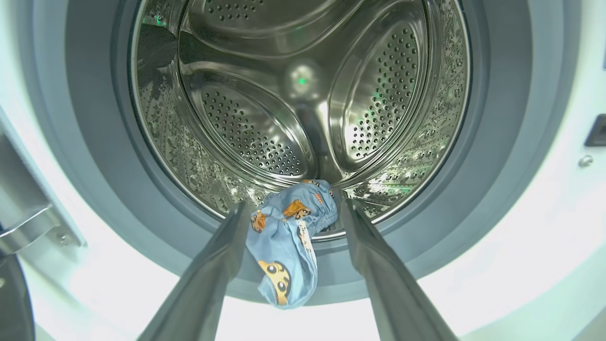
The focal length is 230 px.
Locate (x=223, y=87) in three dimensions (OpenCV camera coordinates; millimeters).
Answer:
(-152, -150, 446)

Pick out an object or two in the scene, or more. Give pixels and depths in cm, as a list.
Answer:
- light-blue bear-print garment (286, 246): 21.8 cm
- perforated steel drum (255, 127): 48.0 cm
- grey-blue rubber gasket (95, 166): 14.6 cm

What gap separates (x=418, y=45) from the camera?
1.311ft

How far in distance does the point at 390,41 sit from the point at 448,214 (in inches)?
13.24

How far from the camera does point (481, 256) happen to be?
184 mm

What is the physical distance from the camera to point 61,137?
0.134 meters

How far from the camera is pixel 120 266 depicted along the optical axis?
18.8 centimetres

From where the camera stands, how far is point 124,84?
0.581 ft

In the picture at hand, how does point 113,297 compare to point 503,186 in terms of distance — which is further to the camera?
point 113,297

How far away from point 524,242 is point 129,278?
0.321m

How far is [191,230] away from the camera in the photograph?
8.55 inches

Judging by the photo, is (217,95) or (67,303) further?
(217,95)

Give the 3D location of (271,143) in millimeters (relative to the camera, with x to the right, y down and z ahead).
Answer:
(-65, -48, 492)

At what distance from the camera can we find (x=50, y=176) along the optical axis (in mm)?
147

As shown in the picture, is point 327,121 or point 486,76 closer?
point 486,76

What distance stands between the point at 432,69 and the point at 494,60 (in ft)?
0.959

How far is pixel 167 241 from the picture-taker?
0.184 m

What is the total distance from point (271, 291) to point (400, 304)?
15.3 centimetres
